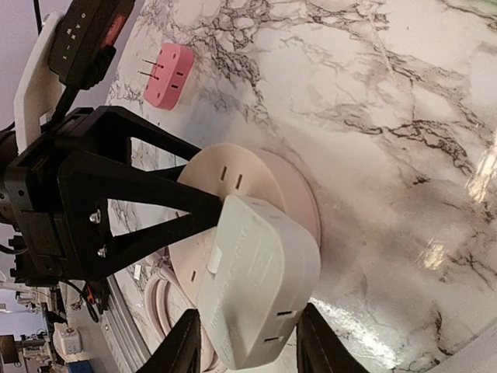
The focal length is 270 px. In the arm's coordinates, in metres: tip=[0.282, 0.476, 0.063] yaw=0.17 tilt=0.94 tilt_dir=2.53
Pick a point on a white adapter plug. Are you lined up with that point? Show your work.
White adapter plug: at (259, 281)
Spot straight below the gripper: (245, 320)
Error right in the picture ~ 0.012 m
Error up in the picture ~ 0.018 m
Picture right, in the arm's axes = (cos(yaw), sin(yaw)) = (cos(0.17), sin(0.17)) = (0.986, 0.169)
Picture up, in the arm's axes = (-sin(yaw), cos(yaw)) = (-0.169, 0.986)
Move = error right * picture right + error up * picture up = 0.012 * (0.986, 0.169) + 0.018 * (-0.169, 0.986) = (0.009, 0.020) m
New position = tip + move = (0.282, 0.476) + (0.009, 0.020) = (0.291, 0.496) m
Distance to move = sqrt(0.009**2 + 0.020**2) = 0.022 m
Lined up (within 0.02 m)? 0.022 >= 0.02, so no
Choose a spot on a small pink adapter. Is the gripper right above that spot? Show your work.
Small pink adapter: at (169, 73)
Spot straight below the gripper: (245, 320)
Error right in the picture ~ -0.120 m
Error up in the picture ~ 0.173 m
Picture right, in the arm's axes = (cos(yaw), sin(yaw)) = (cos(0.17), sin(0.17)) = (0.986, 0.169)
Picture up, in the arm's axes = (-sin(yaw), cos(yaw)) = (-0.169, 0.986)
Move = error right * picture right + error up * picture up = -0.120 * (0.986, 0.169) + 0.173 * (-0.169, 0.986) = (-0.148, 0.150) m
New position = tip + move = (0.282, 0.476) + (-0.148, 0.150) = (0.134, 0.626) m
Distance to move = sqrt((-0.148)**2 + 0.150**2) = 0.211 m
Lined up (within 0.02 m)? 0.211 >= 0.02, so no
